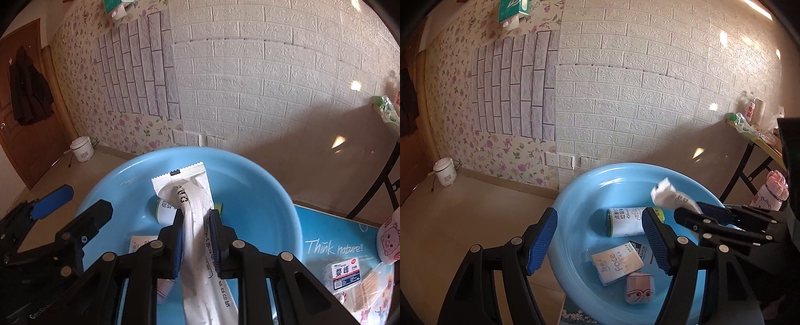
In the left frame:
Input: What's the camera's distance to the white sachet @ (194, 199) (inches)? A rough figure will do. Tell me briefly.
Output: Close to 5 in.
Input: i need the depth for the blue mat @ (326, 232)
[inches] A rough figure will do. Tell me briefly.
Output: The camera is 8 in from the blue mat @ (326, 232).
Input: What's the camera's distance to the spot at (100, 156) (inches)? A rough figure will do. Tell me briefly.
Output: Estimated at 55 in.
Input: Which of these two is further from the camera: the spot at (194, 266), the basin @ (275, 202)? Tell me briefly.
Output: The basin @ (275, 202) is more distant.
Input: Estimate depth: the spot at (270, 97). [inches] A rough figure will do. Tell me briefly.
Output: The spot at (270, 97) sits about 22 in away.
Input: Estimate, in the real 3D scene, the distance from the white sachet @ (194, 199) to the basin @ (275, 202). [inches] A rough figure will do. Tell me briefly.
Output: About 4 in.
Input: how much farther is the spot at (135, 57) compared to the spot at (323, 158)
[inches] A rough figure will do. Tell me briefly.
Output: Looks like 3 in.
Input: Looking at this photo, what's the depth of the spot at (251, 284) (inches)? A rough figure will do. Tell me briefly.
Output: 2 in.
